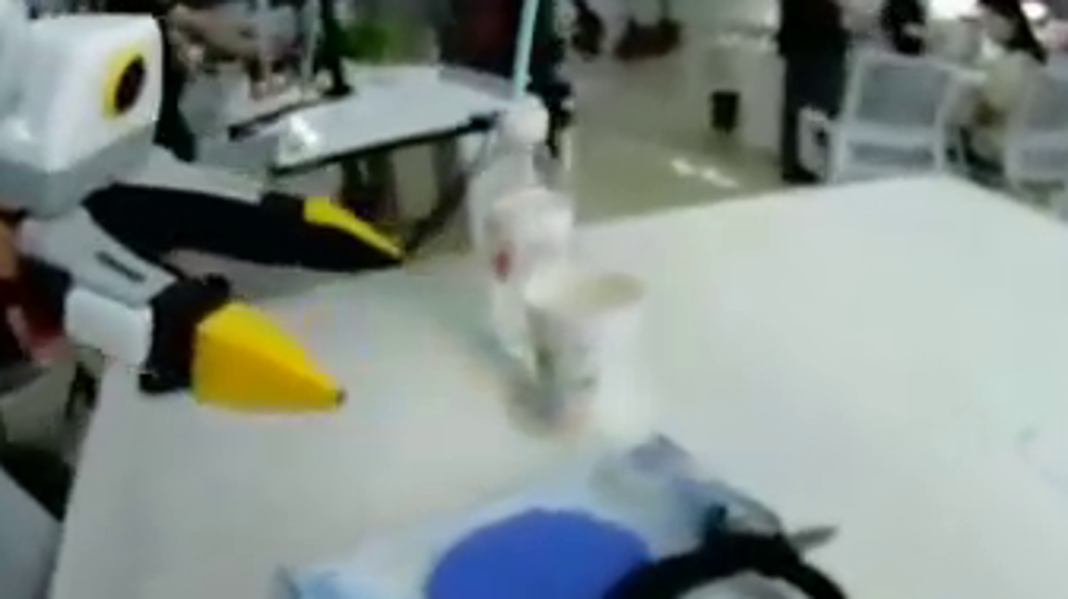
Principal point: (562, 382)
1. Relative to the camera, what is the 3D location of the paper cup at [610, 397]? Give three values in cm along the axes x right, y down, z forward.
[1.4, 0.8, 40.2]
